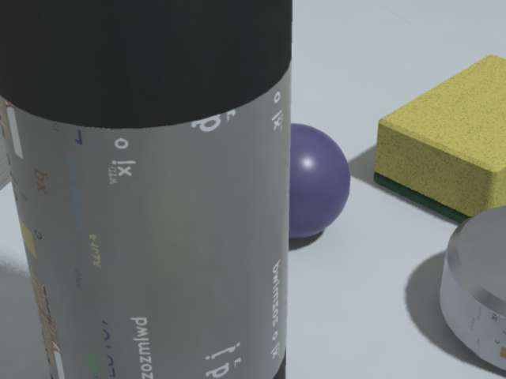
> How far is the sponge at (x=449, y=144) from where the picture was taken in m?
around 0.430 meters
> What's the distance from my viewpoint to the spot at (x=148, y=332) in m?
around 0.258 meters
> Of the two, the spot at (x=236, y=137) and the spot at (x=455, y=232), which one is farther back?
the spot at (x=455, y=232)
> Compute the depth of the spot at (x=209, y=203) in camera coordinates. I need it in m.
around 0.237 meters
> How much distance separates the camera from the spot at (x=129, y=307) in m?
around 0.252 meters
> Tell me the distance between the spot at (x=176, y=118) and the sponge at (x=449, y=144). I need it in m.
around 0.242 meters
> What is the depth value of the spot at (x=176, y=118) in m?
around 0.219 meters
